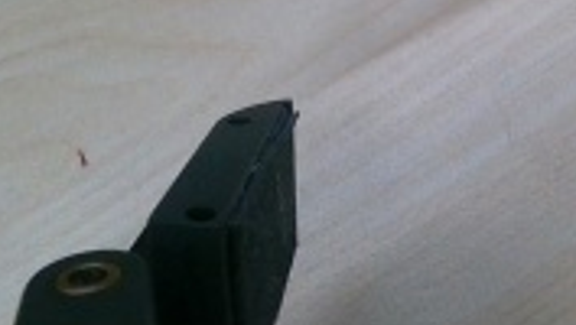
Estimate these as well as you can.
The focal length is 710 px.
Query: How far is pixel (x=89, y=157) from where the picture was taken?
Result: 5.7 in.
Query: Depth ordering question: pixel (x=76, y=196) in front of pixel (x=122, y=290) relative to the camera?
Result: No.
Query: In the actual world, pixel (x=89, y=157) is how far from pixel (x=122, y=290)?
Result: 3.1 in.
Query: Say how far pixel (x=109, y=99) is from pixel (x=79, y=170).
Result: 0.6 in.
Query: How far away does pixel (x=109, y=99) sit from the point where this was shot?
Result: 6.0 in.
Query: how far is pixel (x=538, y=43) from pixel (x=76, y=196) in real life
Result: 3.8 in.
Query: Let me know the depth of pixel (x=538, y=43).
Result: 5.6 in.
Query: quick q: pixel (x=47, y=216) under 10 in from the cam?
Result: Yes.
